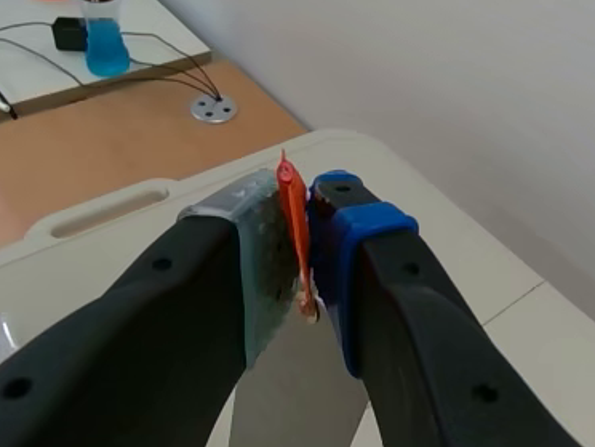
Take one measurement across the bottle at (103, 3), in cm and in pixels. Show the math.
Real size ≈ 5.7 cm
Opposite edges: (81, 6), (119, 2)
Apparent size = √((119 − 81)² + (6 − 2)²) = 38 px
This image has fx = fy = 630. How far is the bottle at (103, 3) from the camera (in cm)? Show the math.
Depth = focal length × real size ÷ apparent size = 630 × 5.7 ÷ 38 = 94.5 cm
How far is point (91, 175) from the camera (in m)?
0.856
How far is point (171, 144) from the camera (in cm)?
92.4
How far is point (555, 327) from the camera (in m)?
0.502
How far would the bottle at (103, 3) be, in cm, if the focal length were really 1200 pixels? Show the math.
Depth = focal length × real size ÷ apparent size = 1200 × 5.7 ÷ 38 = 180.0 cm
